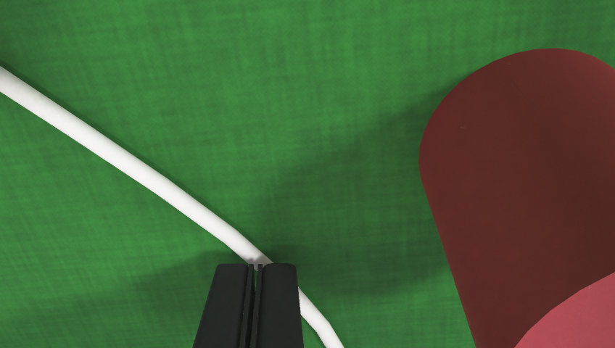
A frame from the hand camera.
- Depth of the cylinder from the viewer?
- The cylinder sits about 8 centimetres away.
- To get the tool pointing straight at the cylinder, which way do I go and by how much?
- Slide 4 centimetres to the right and 5 centimetres up.
- how far to strafe and how far to raise or lower to aim at the spot at pixel 135,63
- Move 2 centimetres to the left and 6 centimetres up to align with the spot at pixel 135,63.
- L/R offset to the spot at pixel 36,38 from the tips?
- Estimate: 4 centimetres to the left.
- How far away is the spot at pixel 320,242 from the hand's fingertips?
- Distance is 2 centimetres.
